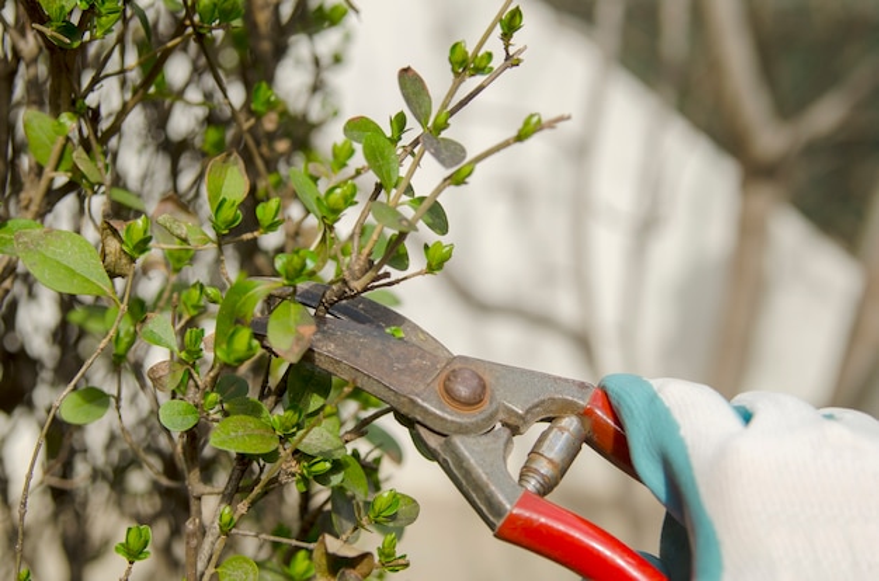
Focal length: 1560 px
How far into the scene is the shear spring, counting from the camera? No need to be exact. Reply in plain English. The depth of the shear spring is 58 cm.
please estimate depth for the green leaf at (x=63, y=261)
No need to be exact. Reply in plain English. The camera is separated from the green leaf at (x=63, y=261) by 54 cm.
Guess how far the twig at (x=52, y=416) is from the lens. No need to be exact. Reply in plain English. From the viewpoint of this photo, the twig at (x=52, y=416) is 55 cm away.
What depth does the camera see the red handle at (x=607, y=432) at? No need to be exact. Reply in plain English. In camera coordinates, the red handle at (x=607, y=432) has a depth of 60 cm.
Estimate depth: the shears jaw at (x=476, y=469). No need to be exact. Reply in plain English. The estimated depth of the shears jaw at (x=476, y=469) from the camera is 56 cm.
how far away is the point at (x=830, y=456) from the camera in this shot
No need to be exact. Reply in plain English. The picture puts the point at (x=830, y=456) at a depth of 54 cm.
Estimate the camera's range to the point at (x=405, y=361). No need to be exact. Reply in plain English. The depth of the point at (x=405, y=361) is 58 cm.
